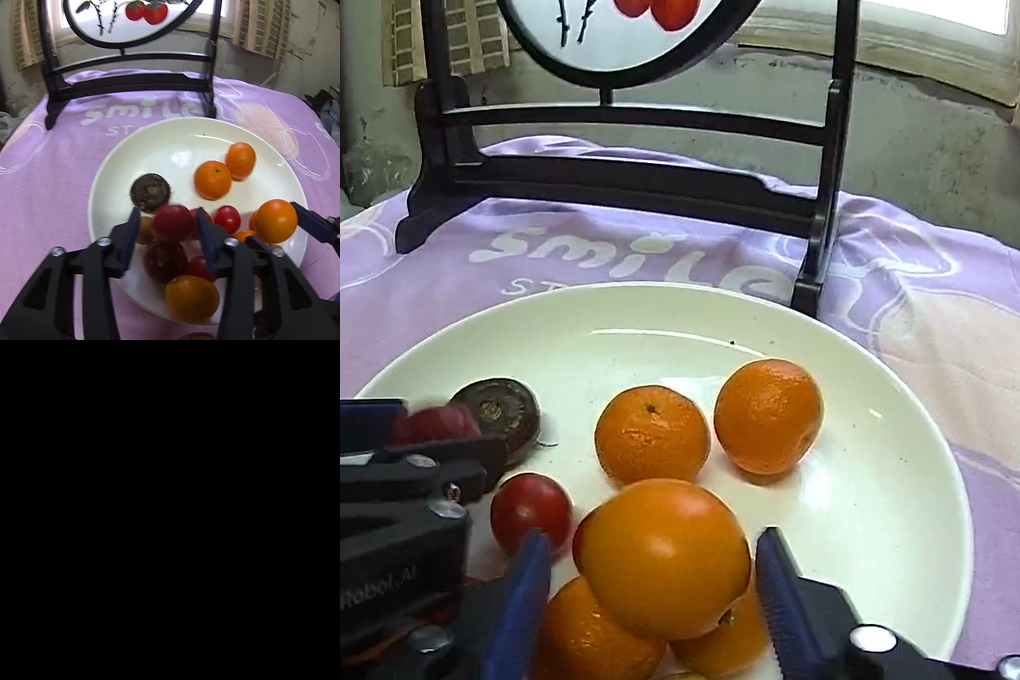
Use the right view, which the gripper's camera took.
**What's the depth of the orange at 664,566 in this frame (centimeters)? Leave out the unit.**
11.1

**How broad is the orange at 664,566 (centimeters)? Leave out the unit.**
3.9

